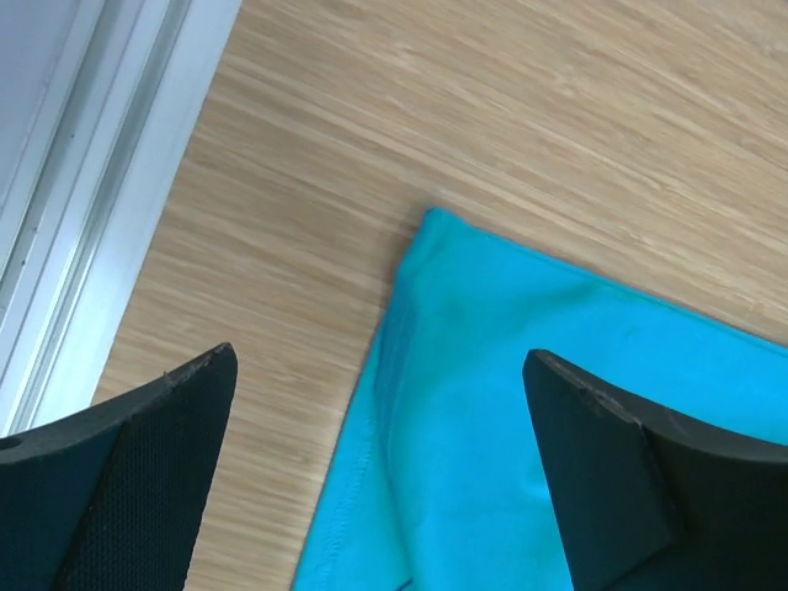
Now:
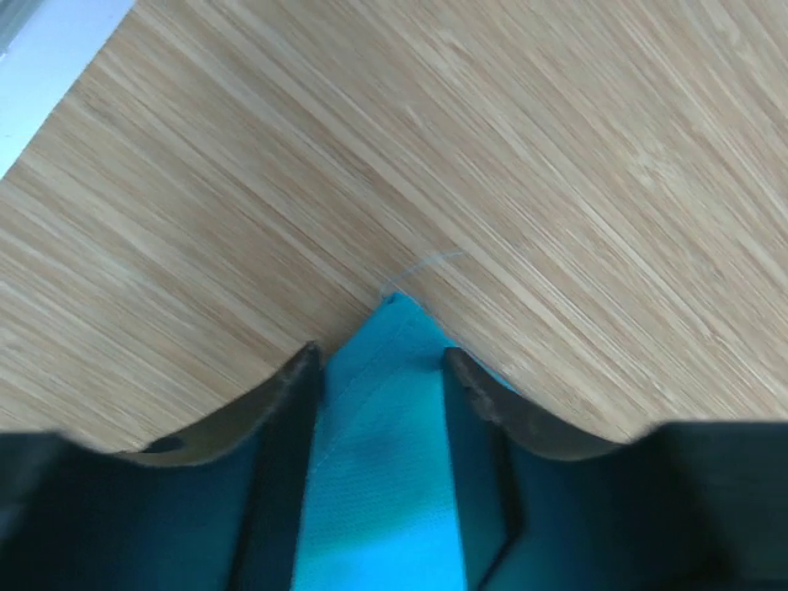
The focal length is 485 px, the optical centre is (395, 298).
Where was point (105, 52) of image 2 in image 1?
[198, 125]
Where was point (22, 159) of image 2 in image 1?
[166, 206]
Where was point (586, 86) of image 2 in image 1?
[503, 45]
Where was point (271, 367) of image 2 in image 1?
[357, 300]
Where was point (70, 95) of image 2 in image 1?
[185, 158]
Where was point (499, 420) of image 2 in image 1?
on the gripper
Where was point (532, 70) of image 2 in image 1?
[463, 47]
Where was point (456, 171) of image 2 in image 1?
[436, 129]
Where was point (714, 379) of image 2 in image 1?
[677, 219]
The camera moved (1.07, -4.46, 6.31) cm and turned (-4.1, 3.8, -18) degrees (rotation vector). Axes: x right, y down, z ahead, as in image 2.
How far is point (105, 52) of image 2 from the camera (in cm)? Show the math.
In image 1: (198, 125)
Lens distortion: small
Corrected for the turn = (198, 125) rotated by (4.1, -3.8, 18) degrees = (226, 19)
Parallax in x = 226 - 105 = 121 px
Pixels from centre = 226 - 395 = -169 px
Depth = (focal length × move right - pixels from centre × move ahead) / parallax = (485 × 1.07 - (-169) × 6.31) / 121 = (518.95 - (-1066.39)) / 121 = 1585.34 / 121 = 13.1 cm
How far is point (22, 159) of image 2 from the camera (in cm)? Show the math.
In image 1: (166, 206)
Lens distortion: small
Corrected for the turn = (166, 206) rotated by (4.1, -3.8, 18) degrees = (168, 91)
Parallax in x = 168 - 22 = 146 px
Pixels from centre = 168 - 395 = -227 px
Depth = (focal length × move right - pixels from centre × move ahead) / parallax = (485 × 1.07 - (-227) × 6.31) / 146 = (518.95 - (-1432.37)) / 146 = 1951.32 / 146 = 13.4 cm
